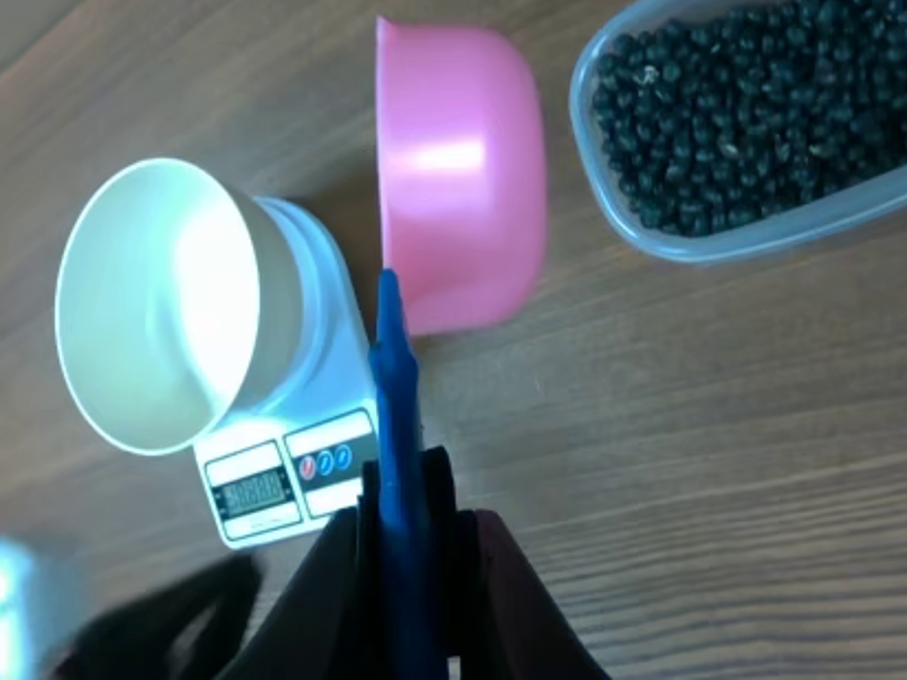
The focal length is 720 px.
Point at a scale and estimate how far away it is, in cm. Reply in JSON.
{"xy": [282, 452], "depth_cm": 45.2}
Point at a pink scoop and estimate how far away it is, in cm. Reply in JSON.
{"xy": [459, 97], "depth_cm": 13.9}
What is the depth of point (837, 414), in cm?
32.4
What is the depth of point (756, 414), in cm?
34.0
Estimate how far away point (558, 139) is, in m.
0.397
